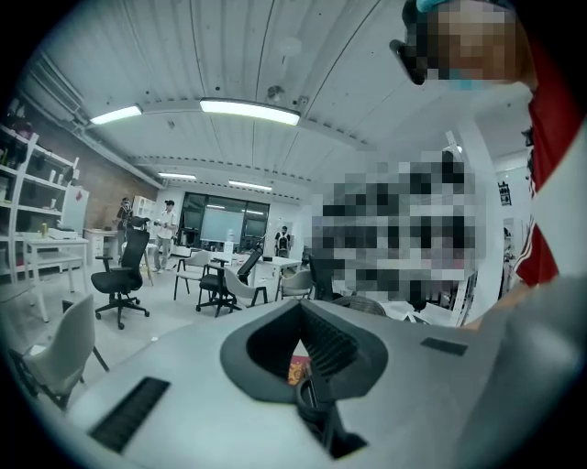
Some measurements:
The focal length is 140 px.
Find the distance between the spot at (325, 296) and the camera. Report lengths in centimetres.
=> Looks like 139.9 centimetres.
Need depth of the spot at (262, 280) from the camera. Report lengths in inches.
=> Maybe 133.3 inches.
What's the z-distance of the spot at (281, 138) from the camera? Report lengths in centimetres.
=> Somewhere near 220.2 centimetres.
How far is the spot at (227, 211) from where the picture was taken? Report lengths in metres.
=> The depth is 4.856 metres.
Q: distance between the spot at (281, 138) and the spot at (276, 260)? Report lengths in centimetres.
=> Around 219.2 centimetres.
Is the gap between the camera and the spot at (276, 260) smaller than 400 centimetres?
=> Yes
